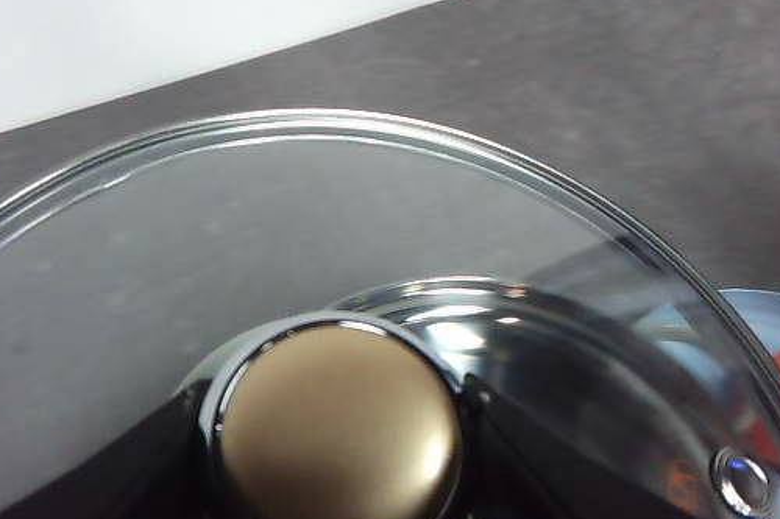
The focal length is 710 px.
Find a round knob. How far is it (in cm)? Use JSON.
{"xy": [340, 430], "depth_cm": 10.3}
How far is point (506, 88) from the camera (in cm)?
72.4
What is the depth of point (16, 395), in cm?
16.4
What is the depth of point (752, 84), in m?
0.70
